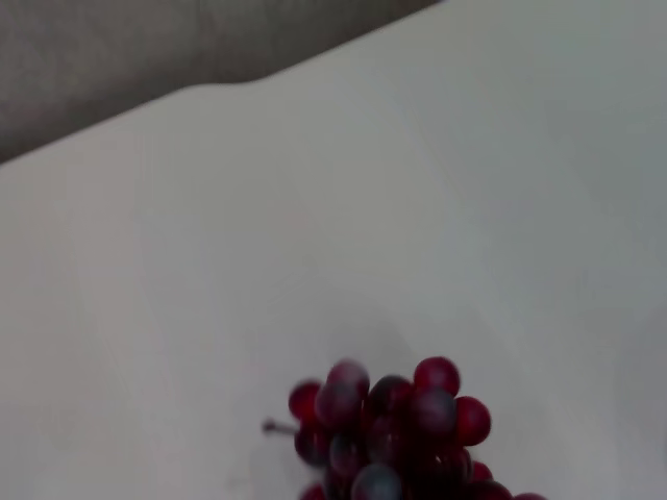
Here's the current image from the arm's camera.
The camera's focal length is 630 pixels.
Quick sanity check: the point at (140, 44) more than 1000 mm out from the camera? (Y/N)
N
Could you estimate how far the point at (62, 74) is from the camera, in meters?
~0.469 m
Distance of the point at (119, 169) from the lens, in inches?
~17.0 in
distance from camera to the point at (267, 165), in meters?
~0.409 m
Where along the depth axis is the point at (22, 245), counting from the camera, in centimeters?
~40.6 cm
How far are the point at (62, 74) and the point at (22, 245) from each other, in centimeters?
~14.1 cm
